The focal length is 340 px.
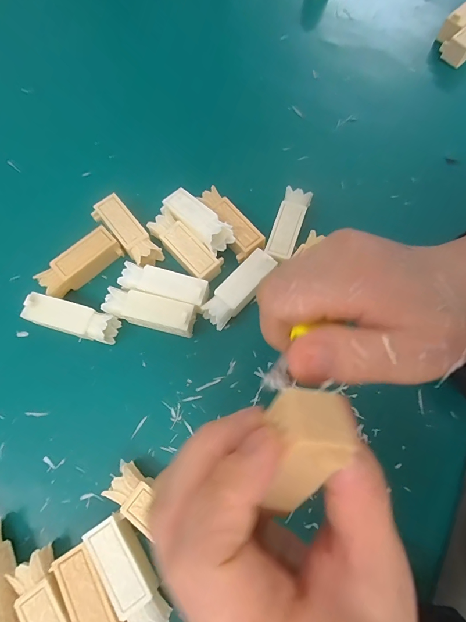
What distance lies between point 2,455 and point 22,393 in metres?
0.04

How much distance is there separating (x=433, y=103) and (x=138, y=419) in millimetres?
394

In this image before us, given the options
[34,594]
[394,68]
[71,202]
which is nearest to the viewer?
[34,594]

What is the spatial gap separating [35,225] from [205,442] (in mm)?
255

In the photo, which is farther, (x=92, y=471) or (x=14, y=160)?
(x=14, y=160)

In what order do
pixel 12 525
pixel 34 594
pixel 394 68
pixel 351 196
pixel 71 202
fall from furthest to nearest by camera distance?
pixel 351 196 > pixel 394 68 > pixel 71 202 > pixel 12 525 > pixel 34 594

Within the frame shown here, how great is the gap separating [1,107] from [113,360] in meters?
0.27

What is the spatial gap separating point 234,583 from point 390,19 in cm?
47.1

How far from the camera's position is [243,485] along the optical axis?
3.56 inches

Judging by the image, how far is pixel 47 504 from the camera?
0.699 ft

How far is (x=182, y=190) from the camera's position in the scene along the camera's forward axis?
0.26 metres

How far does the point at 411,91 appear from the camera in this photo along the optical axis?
33.1 centimetres

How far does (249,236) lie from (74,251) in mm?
127

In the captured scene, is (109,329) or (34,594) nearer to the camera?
(34,594)

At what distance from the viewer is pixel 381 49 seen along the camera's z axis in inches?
13.13

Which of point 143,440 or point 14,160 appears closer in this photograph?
point 143,440

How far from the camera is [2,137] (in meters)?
0.30

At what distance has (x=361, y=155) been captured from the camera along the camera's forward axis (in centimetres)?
39.1

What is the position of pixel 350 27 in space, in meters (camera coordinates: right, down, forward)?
(0.118, -0.285, 0.343)

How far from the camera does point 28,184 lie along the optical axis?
28.9 centimetres

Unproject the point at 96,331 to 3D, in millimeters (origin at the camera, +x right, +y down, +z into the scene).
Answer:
(-92, 13, 229)

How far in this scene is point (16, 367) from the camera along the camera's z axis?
0.24 metres

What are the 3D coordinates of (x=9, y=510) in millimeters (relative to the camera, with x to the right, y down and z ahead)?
(-138, 123, 211)
